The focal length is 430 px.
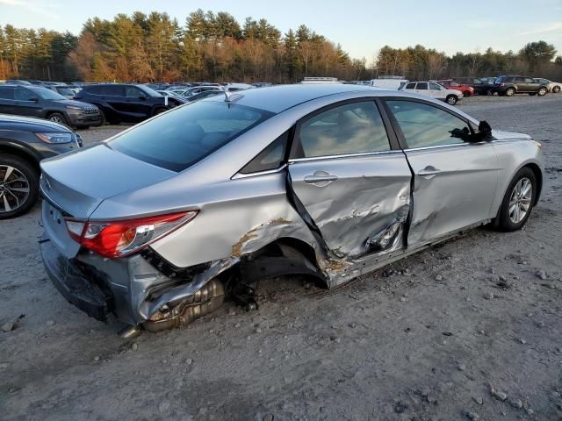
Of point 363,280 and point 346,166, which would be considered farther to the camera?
point 363,280

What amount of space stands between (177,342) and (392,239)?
1757 mm

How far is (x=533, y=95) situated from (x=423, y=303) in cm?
4505

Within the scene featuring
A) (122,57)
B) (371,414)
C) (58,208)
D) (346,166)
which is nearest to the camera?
(371,414)

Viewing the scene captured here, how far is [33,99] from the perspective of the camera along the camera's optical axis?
13102 mm

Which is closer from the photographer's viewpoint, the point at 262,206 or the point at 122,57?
the point at 262,206

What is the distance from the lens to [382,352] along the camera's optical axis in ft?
8.55

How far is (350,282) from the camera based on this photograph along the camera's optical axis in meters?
3.47

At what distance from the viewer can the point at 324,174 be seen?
2826mm

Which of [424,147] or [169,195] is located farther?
[424,147]

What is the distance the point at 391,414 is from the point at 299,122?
182 cm

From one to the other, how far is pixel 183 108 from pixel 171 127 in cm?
48

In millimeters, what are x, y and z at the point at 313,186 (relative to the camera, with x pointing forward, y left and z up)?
(2768, -208, 157)

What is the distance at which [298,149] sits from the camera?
9.27 ft

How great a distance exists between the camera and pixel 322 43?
78.2m

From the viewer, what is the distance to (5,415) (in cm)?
212

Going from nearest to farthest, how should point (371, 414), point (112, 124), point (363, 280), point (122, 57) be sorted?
1. point (371, 414)
2. point (363, 280)
3. point (112, 124)
4. point (122, 57)

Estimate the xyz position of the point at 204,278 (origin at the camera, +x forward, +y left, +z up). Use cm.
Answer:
(245, 44, -39)

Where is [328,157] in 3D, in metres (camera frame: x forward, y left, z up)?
(2.96, -0.33, 0.37)

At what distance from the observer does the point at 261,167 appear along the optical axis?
264 cm

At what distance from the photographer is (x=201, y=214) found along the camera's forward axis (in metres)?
2.34

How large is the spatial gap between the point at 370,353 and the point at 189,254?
4.09 ft

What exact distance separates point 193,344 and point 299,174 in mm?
1258
